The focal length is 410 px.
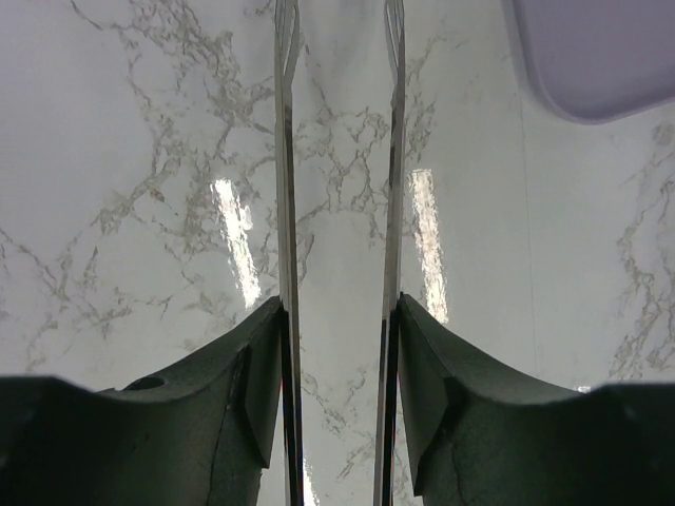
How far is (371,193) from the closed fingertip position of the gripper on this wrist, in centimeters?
9.5

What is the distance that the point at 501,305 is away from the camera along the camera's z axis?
250mm

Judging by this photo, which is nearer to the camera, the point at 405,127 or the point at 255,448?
the point at 255,448

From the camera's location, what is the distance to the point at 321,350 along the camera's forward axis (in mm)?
249

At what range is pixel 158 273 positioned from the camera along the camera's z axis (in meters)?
0.231

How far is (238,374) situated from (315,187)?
154 mm

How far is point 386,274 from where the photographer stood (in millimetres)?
240

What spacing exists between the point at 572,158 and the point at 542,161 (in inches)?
0.68

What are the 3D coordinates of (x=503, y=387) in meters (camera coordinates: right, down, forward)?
(0.028, 0.023, 0.073)

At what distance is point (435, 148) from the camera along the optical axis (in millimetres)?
223

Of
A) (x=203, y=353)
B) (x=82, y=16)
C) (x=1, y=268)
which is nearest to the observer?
(x=203, y=353)

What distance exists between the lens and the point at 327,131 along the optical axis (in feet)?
0.713

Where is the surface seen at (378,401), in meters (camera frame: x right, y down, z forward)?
(0.022, 0.092, 0.260)

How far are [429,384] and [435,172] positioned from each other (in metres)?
0.157

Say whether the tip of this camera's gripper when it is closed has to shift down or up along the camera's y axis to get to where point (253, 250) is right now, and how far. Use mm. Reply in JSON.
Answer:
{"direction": "up", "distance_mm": 21}

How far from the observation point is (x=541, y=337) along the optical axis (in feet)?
0.844

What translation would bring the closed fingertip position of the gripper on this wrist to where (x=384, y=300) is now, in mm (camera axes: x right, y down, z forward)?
(26, 8, 94)

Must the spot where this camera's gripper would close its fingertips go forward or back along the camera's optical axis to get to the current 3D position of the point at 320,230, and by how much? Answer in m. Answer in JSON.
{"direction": "forward", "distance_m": 0.081}

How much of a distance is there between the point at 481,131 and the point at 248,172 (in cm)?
12.7

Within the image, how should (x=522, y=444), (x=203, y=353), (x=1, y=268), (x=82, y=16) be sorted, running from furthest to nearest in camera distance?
(x=1, y=268) > (x=82, y=16) > (x=203, y=353) > (x=522, y=444)

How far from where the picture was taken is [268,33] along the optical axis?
20.4 centimetres

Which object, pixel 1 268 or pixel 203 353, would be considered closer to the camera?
pixel 203 353

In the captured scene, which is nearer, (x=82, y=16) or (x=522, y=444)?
(x=522, y=444)

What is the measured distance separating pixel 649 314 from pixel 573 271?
0.205ft

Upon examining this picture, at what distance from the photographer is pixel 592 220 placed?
0.240m

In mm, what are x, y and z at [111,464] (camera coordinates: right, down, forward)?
(-25, 23, 44)

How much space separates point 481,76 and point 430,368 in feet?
0.592
